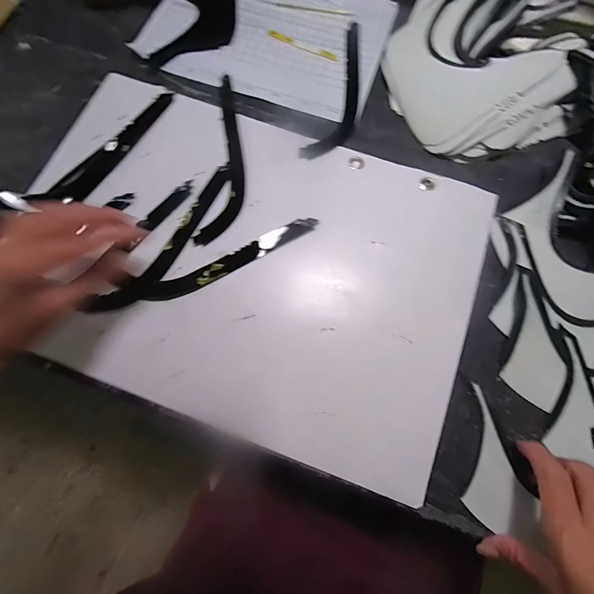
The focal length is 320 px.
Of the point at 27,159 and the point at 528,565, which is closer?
the point at 528,565

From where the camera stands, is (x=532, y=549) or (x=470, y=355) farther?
(x=470, y=355)

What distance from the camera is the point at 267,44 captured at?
0.41 metres

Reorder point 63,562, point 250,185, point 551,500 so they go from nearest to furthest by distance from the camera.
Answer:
1. point 551,500
2. point 250,185
3. point 63,562

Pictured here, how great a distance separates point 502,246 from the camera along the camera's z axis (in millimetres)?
323

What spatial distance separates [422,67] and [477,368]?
33.9 centimetres

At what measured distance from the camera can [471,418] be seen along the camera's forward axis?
28.5cm

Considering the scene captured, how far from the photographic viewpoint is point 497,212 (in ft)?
1.11

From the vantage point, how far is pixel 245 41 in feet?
1.32

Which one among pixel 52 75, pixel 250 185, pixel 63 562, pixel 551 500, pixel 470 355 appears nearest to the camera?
pixel 551 500

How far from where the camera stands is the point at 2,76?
1.228 ft

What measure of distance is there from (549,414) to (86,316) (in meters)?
0.44

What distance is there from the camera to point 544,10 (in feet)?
1.25

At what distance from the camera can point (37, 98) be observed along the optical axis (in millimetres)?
375

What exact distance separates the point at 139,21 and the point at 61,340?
410mm

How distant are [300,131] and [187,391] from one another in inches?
12.03

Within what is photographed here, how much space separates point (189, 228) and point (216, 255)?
0.138ft

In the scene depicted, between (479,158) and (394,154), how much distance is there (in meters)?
0.09

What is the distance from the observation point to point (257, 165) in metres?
0.35

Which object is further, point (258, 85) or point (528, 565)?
point (258, 85)

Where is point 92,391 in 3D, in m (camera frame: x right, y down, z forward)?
(-0.631, 0.291, 0.993)

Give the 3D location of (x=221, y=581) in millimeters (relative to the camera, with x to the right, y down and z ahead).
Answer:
(-77, 293, 330)

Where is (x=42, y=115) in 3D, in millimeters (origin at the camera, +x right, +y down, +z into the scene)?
(-292, -208, 369)
